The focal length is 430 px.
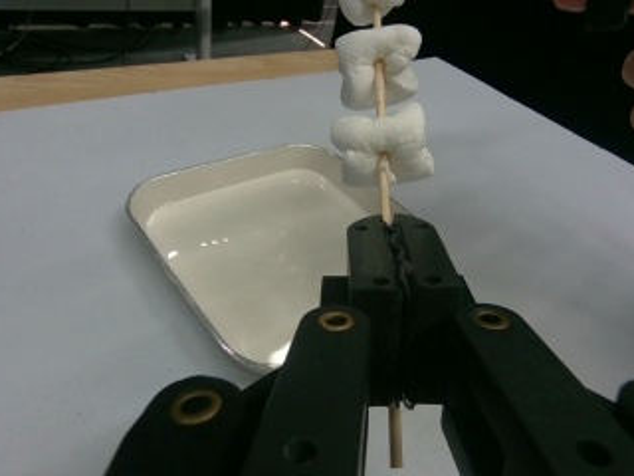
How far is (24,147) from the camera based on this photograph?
0.294 metres

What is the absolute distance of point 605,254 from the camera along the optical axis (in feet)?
1.053

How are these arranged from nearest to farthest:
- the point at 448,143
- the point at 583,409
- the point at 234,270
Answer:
the point at 583,409
the point at 234,270
the point at 448,143

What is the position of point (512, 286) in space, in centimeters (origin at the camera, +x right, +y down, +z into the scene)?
(12.9, 3.2, 27.6)

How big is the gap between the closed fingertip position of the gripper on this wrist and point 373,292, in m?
0.036

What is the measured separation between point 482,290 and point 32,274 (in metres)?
0.251

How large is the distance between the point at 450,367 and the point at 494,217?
284 millimetres

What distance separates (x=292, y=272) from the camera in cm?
25.0

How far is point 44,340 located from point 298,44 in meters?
2.319

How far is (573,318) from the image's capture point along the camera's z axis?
0.263m

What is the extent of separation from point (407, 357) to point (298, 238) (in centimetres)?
19.6

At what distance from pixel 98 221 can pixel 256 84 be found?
0.749 feet

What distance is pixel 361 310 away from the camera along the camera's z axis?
78 millimetres

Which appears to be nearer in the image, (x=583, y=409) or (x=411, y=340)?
(x=583, y=409)

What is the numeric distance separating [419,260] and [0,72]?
1.900 m

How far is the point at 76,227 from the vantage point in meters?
0.251

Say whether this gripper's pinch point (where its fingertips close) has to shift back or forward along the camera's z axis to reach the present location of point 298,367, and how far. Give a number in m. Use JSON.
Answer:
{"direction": "back", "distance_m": 0.051}

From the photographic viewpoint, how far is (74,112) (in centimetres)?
33.5

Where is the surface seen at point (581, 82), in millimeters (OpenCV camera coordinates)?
(438, -258, 678)

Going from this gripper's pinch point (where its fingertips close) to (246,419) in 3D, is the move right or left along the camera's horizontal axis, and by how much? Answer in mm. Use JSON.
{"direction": "left", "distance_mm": 27}

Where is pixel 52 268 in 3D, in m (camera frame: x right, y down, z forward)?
(-0.134, 0.016, 0.227)

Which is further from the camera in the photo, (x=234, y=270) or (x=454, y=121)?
(x=454, y=121)

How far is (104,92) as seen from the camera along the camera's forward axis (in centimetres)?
40.2

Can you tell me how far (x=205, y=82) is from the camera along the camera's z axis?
451mm

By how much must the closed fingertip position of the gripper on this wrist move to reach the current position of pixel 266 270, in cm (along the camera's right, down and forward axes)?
(-4.6, 1.1, 13.5)

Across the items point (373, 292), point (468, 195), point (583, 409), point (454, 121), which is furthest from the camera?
point (454, 121)

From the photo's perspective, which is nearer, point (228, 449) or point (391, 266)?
point (228, 449)
